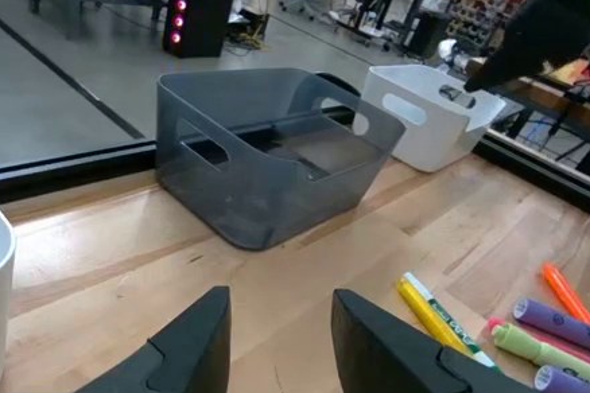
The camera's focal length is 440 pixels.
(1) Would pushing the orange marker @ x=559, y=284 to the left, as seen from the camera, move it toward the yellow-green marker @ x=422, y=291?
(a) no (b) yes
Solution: (b)
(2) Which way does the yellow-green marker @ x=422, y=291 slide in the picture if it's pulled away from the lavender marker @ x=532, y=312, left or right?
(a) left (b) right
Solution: (a)
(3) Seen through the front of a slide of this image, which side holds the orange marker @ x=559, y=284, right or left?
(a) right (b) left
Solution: (a)
